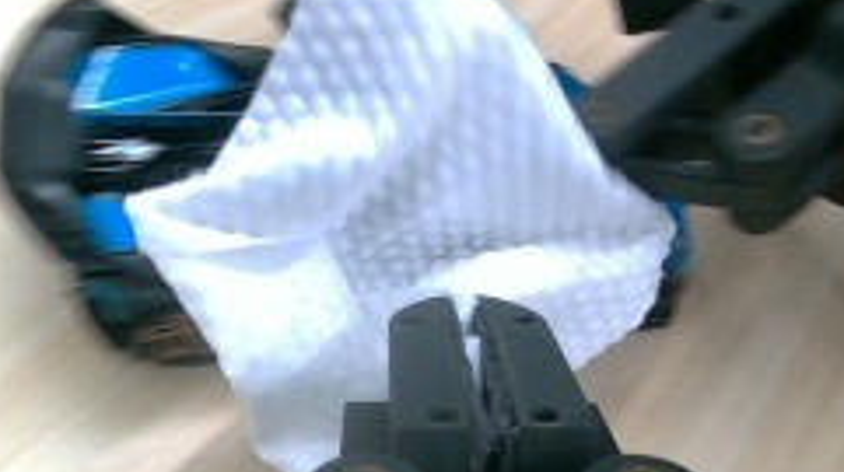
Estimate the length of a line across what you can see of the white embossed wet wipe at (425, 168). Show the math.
True span ~ 5.7 cm
Endpoints: (208, 337), (548, 73)
Span in the image = sqrt((548 - 208)**2 + (337 - 73)**2) = 430 px
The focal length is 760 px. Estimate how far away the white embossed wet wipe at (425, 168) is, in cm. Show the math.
Depth = focal length * true span / span in the image = 760 * 5.7 / 430 = 10.1 cm
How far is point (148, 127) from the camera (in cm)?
14.1
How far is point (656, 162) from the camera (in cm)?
11.2
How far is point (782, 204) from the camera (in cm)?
10.8
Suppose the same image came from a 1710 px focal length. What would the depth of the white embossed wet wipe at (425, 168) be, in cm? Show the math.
Depth = focal length * true span / span in the image = 1710 * 5.7 / 430 = 22.7 cm
